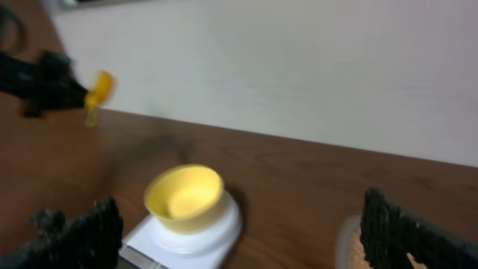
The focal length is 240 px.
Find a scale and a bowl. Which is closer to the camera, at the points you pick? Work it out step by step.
Scale: at (157, 249), depth: about 36.5 cm
Bowl: at (183, 194), depth: about 42.3 cm
Depths: 36.5 < 42.3
Answer: scale
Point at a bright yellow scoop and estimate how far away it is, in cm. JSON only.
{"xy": [97, 96], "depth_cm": 41.9}
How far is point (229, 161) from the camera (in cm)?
57.6
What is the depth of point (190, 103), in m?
0.742
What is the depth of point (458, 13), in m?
0.392
